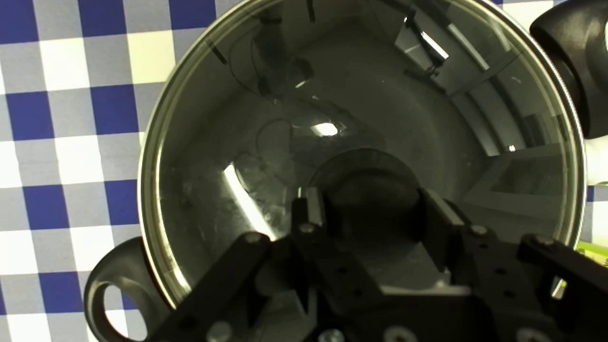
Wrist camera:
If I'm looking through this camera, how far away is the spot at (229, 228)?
about 0.207 meters
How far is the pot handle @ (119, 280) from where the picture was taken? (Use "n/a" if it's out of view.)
about 0.228 meters
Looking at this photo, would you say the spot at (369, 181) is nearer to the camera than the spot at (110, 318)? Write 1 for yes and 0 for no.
1
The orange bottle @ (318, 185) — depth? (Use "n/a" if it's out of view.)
n/a
